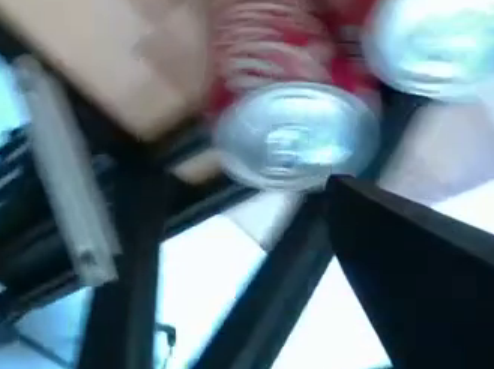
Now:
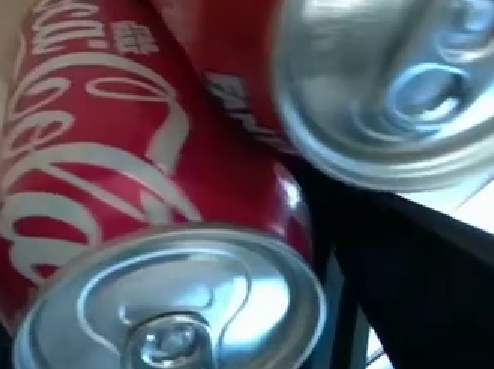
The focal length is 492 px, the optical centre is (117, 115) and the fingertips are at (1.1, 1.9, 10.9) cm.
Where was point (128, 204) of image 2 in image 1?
[295, 68]
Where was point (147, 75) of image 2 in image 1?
[310, 21]
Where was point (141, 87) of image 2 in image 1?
[307, 26]
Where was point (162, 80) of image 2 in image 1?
[318, 24]
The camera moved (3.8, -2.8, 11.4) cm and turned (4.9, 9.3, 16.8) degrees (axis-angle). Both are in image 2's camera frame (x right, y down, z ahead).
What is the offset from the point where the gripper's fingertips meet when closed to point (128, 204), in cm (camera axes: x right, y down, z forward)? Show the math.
Match in image 1: (295, 68)
Lens distortion: small
With the camera's turn undone = (295, 68) rotated by (-4.9, -9.3, -16.8) degrees = (195, 75)
Parallax in y = 75 − 204 = -129 px
Pixels from centre = 75 − 115 = -40 px
Depth = (focal length × move down − pixels from centre × move ahead) / parallax = (492 × (-2.8) − (-40) × 11.4) / (-129) = (-1377.6 − (-456)) / (-129) = -921.6 / (-129) = 7.1 cm
Right of the camera = (x − centre x) × depth / focal length = (128 − 117) × 7.1 / 492 = 0.2 cm
Down from the camera = (y − centre y) × depth / focal length = (204 − 115) × 7.1 / 492 = 1.3 cm
From the fingertips = (right, down, depth) − fingertips = (0.2, 1.3, 7.1) − (1.1, 1.9, 10.9) = (-0.9, -0.6, -3.8) cm
Between the fingers? no
